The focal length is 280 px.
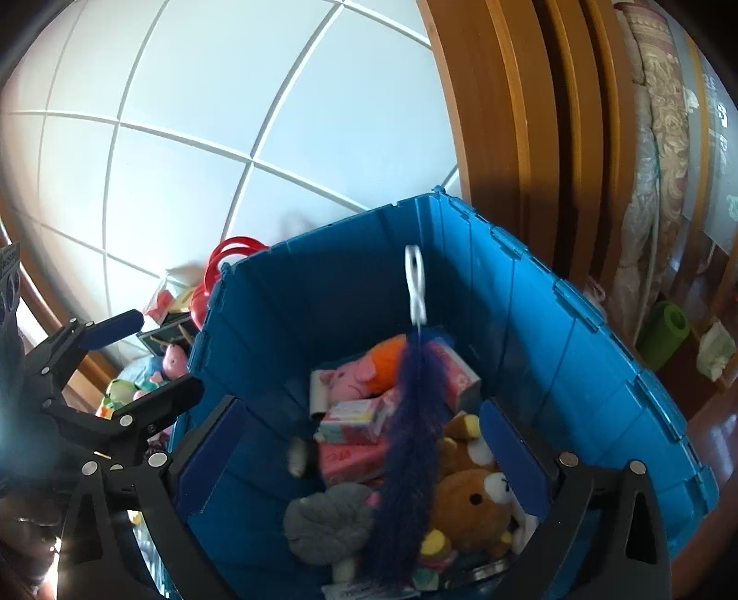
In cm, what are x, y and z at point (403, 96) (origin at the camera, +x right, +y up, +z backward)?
(8.3, 46.3, -47.4)

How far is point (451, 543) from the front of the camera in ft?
0.754

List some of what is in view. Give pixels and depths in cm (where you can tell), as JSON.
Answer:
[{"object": "purple feather wand", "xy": [411, 439]}, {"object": "white handle", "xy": [415, 286]}, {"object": "brown bear plush", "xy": [475, 503], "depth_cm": 24.3}, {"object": "green roll", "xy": [664, 333]}]

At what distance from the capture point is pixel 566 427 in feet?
0.763

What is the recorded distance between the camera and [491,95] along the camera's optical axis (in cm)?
37.6

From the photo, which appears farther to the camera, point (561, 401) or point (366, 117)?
point (366, 117)

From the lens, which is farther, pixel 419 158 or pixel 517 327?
pixel 419 158

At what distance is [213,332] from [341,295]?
267 millimetres

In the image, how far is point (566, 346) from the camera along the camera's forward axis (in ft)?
0.727

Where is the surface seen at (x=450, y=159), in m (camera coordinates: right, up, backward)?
(0.200, 0.360, -0.574)

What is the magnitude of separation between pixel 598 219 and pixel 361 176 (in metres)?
0.601

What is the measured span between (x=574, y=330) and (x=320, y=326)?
46.6 cm

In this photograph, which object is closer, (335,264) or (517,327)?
(517,327)

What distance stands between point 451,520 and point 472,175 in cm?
57.3

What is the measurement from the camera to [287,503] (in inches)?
12.12

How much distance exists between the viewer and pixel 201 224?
0.626 m

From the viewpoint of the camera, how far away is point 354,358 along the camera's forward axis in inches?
24.57

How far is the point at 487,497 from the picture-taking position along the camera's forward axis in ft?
0.803
